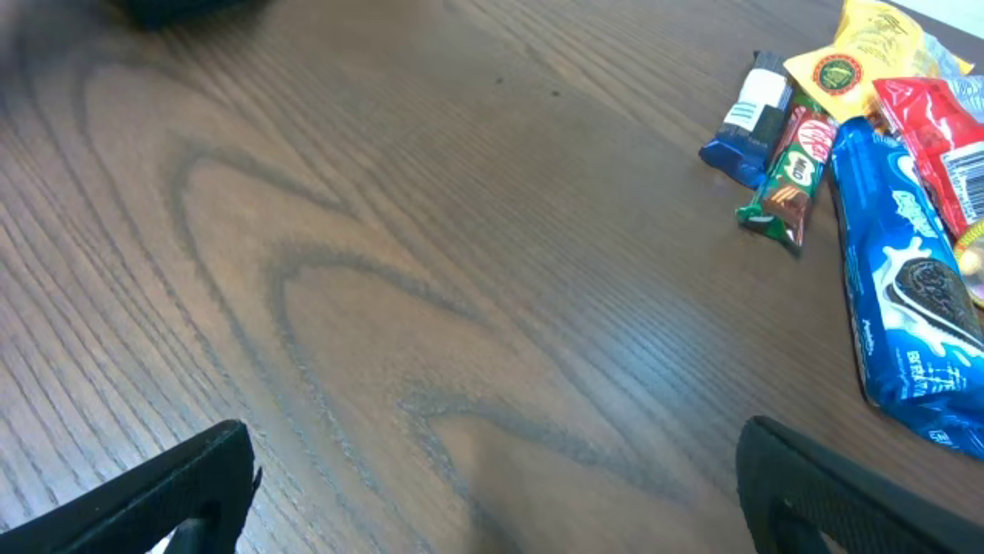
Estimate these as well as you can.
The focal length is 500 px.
> Compare the red packet seen at [930, 106] and the blue cookie packet seen at [914, 314]: which one is closer to the gripper's fingertips?
The blue cookie packet.
> Gripper needs to line up with the yellow snack packet seen at [883, 48]. Right or left?
Right.
> With this view, which vertical direction should the gripper go to avoid bumping into the yellow snack packet seen at [883, 48]?
Down.
> Along the camera's depth axis, is the blue cookie packet seen at [914, 314] farther or closer than the yellow snack packet seen at [883, 48]?
Closer.
